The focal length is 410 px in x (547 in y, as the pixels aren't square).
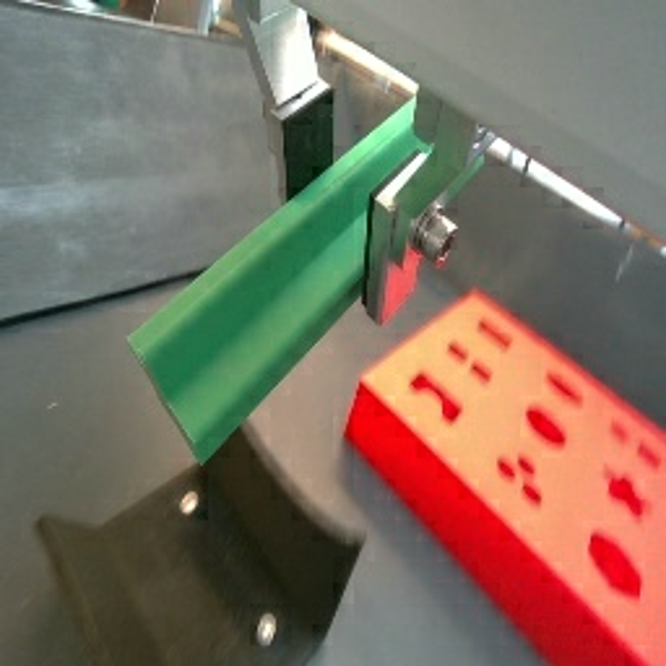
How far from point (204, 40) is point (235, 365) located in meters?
0.469

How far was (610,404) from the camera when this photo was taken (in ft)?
1.306

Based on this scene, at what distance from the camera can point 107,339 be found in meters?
0.339

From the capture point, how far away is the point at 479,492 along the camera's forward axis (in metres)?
0.272

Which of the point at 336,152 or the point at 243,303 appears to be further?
the point at 336,152

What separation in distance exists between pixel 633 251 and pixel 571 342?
101 millimetres

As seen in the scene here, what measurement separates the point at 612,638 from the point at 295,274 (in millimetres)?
253

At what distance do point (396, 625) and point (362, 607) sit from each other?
0.075ft

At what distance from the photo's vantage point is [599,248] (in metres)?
0.479

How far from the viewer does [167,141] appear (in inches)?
16.81

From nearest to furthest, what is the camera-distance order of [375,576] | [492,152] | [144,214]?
[375,576] → [144,214] → [492,152]

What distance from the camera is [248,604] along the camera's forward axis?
23.0 cm

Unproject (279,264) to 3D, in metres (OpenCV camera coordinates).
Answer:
(-0.014, -0.016, 0.123)

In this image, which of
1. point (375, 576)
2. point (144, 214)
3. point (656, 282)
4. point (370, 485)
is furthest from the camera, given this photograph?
point (656, 282)

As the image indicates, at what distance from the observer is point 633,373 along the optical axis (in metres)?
0.468

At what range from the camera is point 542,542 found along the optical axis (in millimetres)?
260

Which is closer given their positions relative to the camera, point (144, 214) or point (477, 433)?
point (477, 433)

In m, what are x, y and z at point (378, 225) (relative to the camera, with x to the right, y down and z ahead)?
(0.014, -0.022, 0.110)

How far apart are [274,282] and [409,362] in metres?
0.243

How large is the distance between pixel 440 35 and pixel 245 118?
0.480m

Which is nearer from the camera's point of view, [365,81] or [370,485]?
[370,485]

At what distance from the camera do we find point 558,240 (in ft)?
1.651

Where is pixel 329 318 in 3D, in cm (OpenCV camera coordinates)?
(0.1, -0.3, 12.6)
